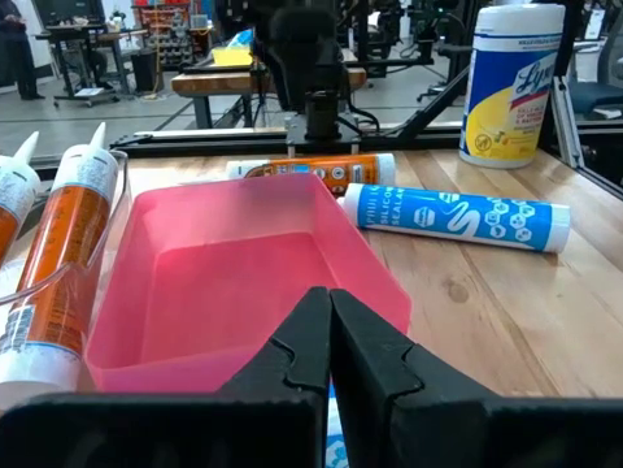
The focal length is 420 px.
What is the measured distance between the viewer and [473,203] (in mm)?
432

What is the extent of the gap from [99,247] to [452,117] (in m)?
0.66

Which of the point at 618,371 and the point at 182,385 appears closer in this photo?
the point at 182,385

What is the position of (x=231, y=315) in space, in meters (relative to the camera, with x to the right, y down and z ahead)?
(-0.068, 0.069, 0.355)

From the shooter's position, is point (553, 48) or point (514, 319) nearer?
point (514, 319)

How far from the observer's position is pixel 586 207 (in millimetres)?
517

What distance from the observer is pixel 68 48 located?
15.683ft

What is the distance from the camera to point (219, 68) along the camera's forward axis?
1.81m

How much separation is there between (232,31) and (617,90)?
303.9 centimetres

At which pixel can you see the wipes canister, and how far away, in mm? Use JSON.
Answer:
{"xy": [513, 79], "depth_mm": 584}

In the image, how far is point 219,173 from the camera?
673mm

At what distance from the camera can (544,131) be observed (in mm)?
688

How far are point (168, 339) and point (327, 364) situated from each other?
0.29 meters

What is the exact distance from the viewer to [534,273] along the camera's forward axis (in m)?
0.40

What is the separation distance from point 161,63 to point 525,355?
541.9cm

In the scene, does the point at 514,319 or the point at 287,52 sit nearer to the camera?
the point at 514,319

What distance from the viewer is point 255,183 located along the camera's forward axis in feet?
1.48

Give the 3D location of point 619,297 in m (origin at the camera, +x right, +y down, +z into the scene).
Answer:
(0.264, 0.054, 0.365)
